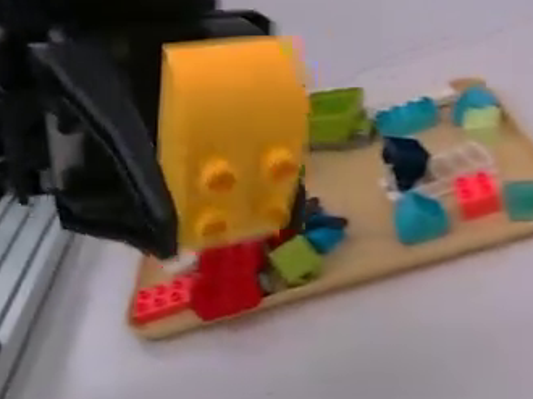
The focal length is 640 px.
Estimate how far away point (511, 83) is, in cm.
68.0
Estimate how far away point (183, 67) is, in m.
0.145
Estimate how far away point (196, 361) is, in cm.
49.1
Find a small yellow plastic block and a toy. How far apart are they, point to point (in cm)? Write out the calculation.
Small yellow plastic block: pixel (235, 97), depth ≈ 14.6 cm
Toy: pixel (420, 218), depth ≈ 50.0 cm
Difference across the image ≈ 13.8 cm
Depth difference = 50.0 − 14.6 = 35.4 cm
Straight-line distance = √(difference across the image² + depth difference²) = √(13.8² + 35.4²) = 38.0 cm
